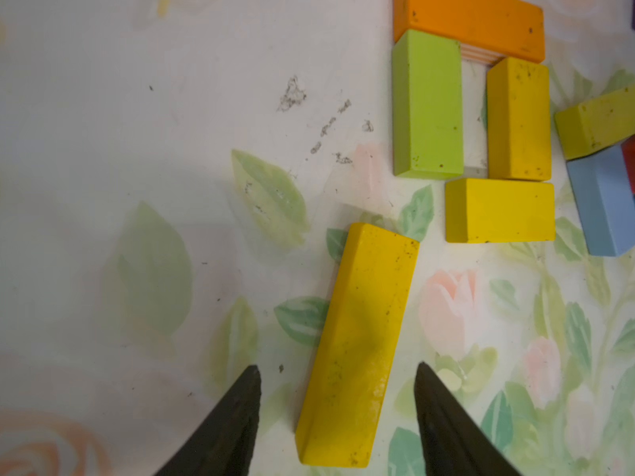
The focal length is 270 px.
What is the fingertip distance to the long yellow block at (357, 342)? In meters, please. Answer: 0.018 meters
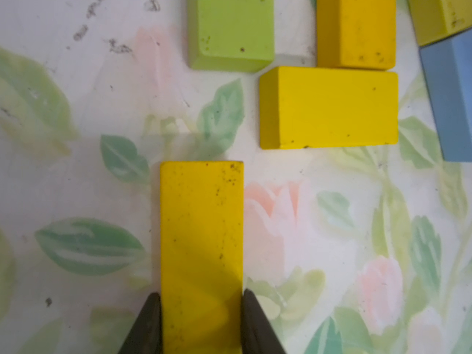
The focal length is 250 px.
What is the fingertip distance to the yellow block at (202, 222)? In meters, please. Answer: 0.034 meters
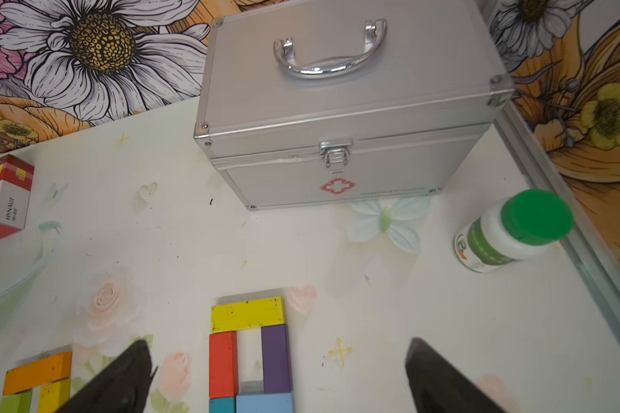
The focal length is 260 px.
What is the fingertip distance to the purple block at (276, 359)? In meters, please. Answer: 0.227 meters
